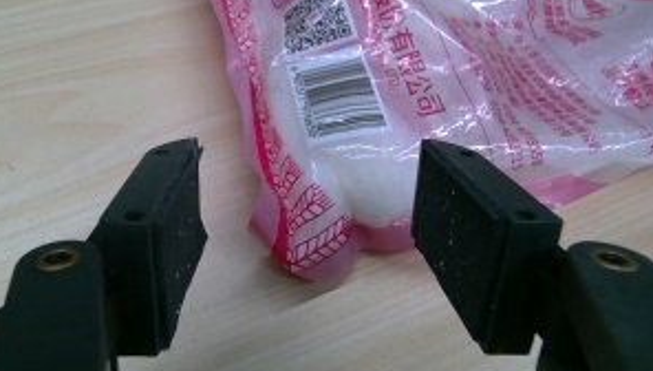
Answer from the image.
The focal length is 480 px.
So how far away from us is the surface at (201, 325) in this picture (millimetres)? Maybe 135 mm.
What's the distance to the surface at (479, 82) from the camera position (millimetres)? I'd estimate 152 mm.
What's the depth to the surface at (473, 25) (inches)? It's about 6.5 in away.
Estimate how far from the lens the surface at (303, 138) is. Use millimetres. Depth: 136 mm.
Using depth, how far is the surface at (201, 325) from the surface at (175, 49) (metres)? About 0.111 m, straight-line.
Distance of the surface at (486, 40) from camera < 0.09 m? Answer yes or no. No
